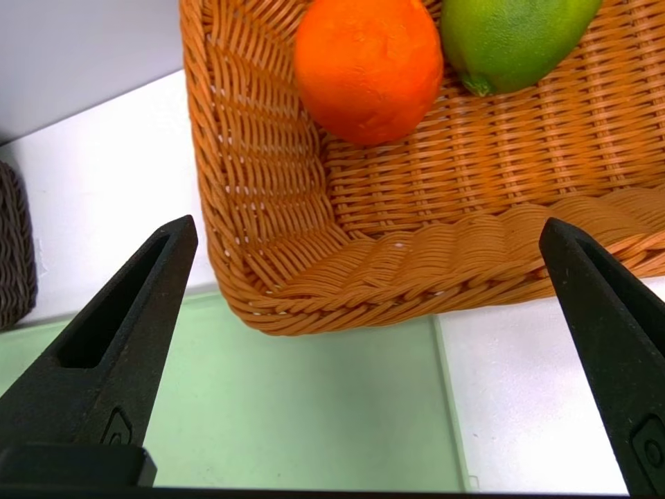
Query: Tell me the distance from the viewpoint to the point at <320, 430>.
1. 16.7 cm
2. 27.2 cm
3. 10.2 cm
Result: 2.
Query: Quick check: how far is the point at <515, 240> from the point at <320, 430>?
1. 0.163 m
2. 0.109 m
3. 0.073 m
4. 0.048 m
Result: 1.
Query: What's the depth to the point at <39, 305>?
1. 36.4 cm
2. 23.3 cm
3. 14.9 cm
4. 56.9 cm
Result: 1.
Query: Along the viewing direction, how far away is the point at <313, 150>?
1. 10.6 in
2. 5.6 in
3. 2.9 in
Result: 1.
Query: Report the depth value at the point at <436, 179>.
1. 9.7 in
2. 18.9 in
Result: 1.
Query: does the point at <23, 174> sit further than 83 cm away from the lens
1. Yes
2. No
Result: 2.
